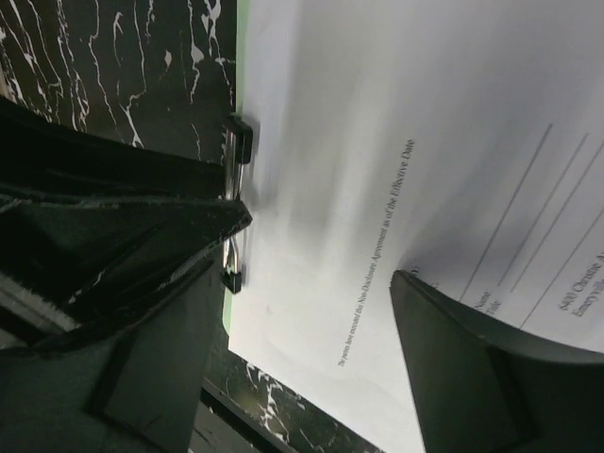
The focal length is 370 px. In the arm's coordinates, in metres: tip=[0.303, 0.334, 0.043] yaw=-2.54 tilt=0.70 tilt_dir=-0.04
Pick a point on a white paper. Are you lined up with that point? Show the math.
White paper: at (430, 132)
Spot straight below the gripper: (333, 251)
Gap right in the image ≈ 0.036 m
Gap up in the image ≈ 0.058 m
Image right, in the arm's axes = (cos(yaw), sin(yaw)) = (cos(-2.54), sin(-2.54)) = (-0.824, -0.566)
Image up, in the arm's axes = (-sin(yaw), cos(yaw)) = (0.566, -0.824)
Move = gap right × image right + gap up × image up = 0.036 × (-0.824, -0.566) + 0.058 × (0.566, -0.824) = (0.003, -0.068) m
Target = tip + move = (0.303, 0.334) + (0.003, -0.068) = (0.306, 0.266) m
Length of the move = √(0.003² + (-0.068)²) = 0.068 m
Lined up (within 0.02 m)? 0.068 ≥ 0.02, so no
